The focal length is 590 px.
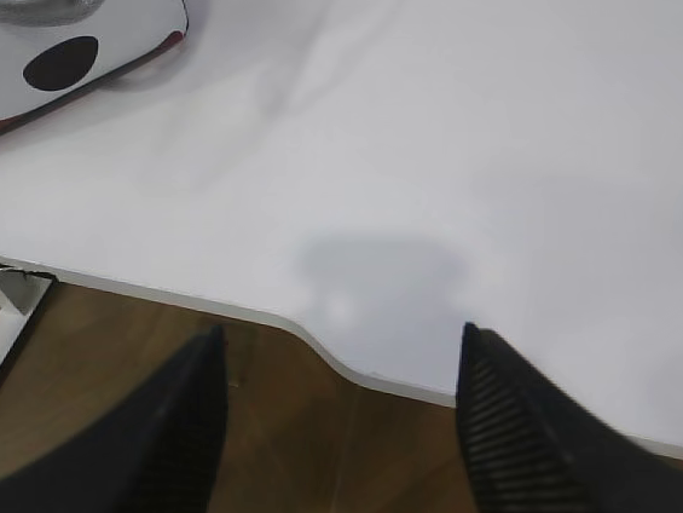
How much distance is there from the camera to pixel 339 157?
1.386 ft

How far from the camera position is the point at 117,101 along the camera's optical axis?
1.477 feet

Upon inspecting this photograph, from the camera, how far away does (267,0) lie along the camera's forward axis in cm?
52.4

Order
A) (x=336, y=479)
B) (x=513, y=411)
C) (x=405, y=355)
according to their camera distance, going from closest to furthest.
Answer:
1. (x=513, y=411)
2. (x=405, y=355)
3. (x=336, y=479)

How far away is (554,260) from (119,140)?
311 millimetres

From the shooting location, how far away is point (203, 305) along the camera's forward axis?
14.27 inches

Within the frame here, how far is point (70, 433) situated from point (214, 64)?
89.3 cm

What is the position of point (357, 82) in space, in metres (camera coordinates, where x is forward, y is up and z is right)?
(0.467, 0.137, 0.012)

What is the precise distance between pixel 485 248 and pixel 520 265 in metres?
0.024

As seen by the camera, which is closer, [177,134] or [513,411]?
[513,411]

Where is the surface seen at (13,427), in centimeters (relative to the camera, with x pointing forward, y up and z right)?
(111.8, -31.6, -60.6)

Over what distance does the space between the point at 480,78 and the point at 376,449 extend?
80.5cm

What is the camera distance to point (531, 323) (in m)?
0.352

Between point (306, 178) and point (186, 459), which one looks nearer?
point (186, 459)

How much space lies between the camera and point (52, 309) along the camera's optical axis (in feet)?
4.133

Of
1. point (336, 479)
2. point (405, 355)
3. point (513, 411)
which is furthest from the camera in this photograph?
point (336, 479)

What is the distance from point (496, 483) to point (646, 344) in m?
0.288

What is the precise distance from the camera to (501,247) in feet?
1.253

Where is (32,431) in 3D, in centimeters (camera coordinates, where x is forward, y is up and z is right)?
(111.6, -32.2, -57.1)

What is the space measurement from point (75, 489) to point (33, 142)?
0.416 meters

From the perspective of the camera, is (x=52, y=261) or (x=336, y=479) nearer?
(x=52, y=261)

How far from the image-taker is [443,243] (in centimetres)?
38.3

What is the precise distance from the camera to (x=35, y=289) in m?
1.248
